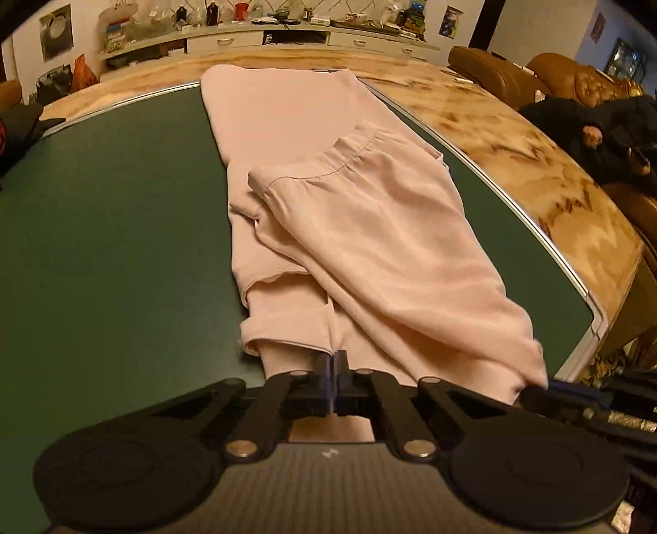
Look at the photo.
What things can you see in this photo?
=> There are pale pink clothes, a dark green board, a marble-patterned table, a black gripper, brown leather seating and a long white cabinet with items on top.
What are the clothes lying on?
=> A dark green board on a table
Next: depth of the dark green mat seen at column 122, row 226 minus depth of the spot at column 532, row 341. I need it in mm. No need to be exact.
=> 40 millimeters.
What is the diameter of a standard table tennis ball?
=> 40 millimetres
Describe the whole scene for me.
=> Pale pink clothing lies on a dark green board on top of a tan marble-patterned table, with a black gripper reaching in from the bottom. Behind the table is a white cabinet crowded with small items. Brown leather seating with dark cloth on it is at the right.
Depth-wise, the spot at column 274, row 122 or the pale pink garment seen at column 349, row 214: which comes first?
=> The pale pink garment seen at column 349, row 214.
In this picture, how far from the camera is the spot at column 384, row 298 (mm)? No need to be exact.
=> 163 millimeters.
